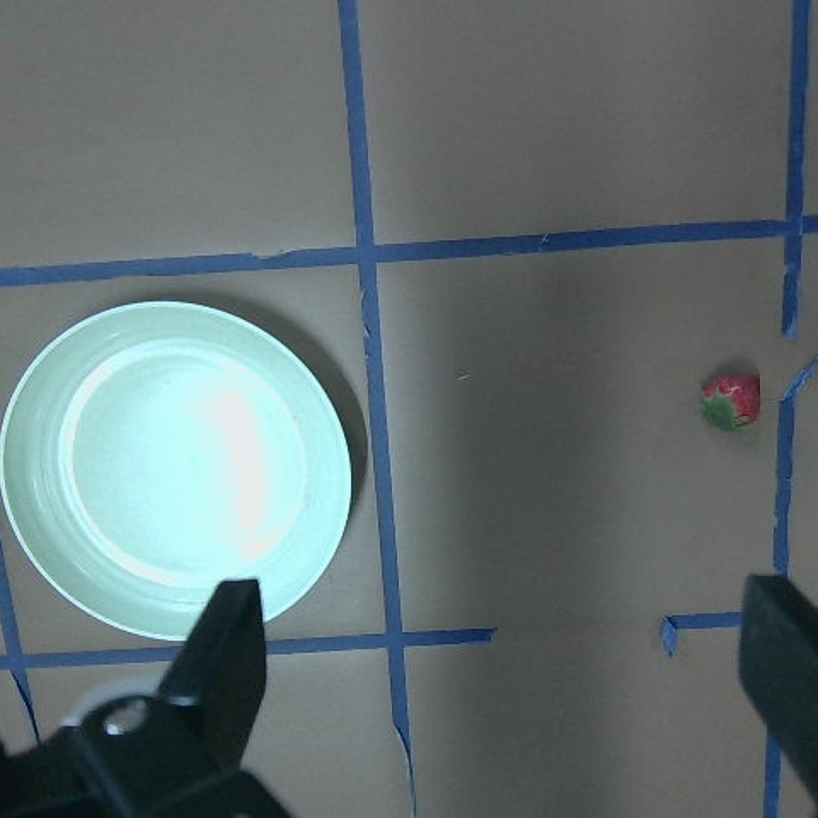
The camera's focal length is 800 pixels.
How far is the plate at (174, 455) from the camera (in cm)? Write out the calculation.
Actual size ≈ 19.6 cm
Edge pixels: (6, 506), (340, 429)
Apparent size = √((340 - 6)² + (506 - 429)²) = 343 px
Depth = focal length · actual size / apparent size = 800 · 19.6 / 343 = 45.7 cm
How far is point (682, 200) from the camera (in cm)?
44.0
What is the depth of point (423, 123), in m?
0.431
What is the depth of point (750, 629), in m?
0.142
